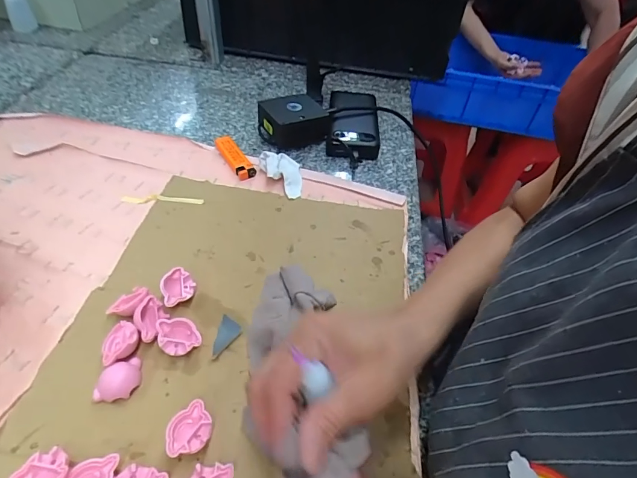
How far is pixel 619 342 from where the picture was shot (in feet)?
0.560

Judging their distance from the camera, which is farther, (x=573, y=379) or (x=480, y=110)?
(x=480, y=110)

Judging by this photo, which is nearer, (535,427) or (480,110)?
(535,427)

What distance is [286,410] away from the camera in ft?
0.727

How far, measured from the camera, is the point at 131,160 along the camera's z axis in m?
0.500

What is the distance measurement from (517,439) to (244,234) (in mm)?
301

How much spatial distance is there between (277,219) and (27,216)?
26.7 centimetres

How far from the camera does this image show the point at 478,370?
0.790 feet

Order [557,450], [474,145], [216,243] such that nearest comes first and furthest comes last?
[557,450] → [216,243] → [474,145]

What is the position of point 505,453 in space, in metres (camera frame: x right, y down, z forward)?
(0.093, 0.106, 0.195)

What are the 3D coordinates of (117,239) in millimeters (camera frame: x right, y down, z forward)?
(-206, 1, 402)

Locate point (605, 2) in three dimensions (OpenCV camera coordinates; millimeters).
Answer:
(1027, -846, 1404)

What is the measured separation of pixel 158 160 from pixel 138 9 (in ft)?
2.438

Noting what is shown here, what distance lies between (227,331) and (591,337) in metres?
0.253

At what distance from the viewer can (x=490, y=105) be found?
1.169 meters

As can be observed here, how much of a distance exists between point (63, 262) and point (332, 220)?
0.271 meters

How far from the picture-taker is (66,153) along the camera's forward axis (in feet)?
1.640

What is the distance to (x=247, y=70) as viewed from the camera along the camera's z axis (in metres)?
0.745

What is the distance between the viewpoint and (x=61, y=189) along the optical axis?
1.480ft

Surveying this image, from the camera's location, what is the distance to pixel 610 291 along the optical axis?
0.178 metres

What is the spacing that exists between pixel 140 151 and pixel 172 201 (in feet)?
0.427

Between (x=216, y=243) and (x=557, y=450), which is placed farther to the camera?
(x=216, y=243)

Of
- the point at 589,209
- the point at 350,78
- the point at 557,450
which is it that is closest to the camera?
the point at 557,450
